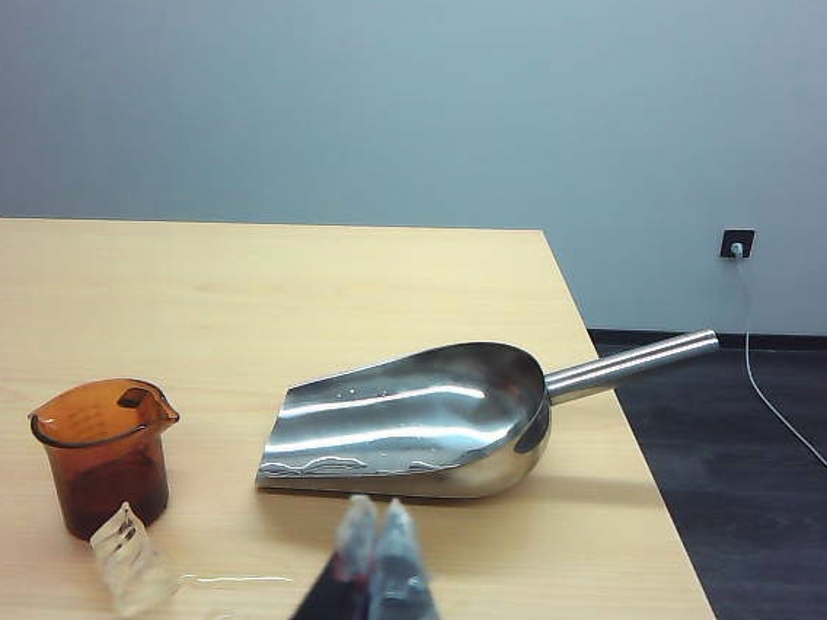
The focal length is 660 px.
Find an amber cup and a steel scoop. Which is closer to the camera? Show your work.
Amber cup: pixel (102, 453), depth ≈ 31.0 cm
Steel scoop: pixel (420, 419), depth ≈ 39.8 cm
Comparison: 31.0 < 39.8
Closer to the camera: amber cup
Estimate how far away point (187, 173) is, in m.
1.859
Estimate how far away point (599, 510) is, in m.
0.364
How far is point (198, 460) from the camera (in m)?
0.390
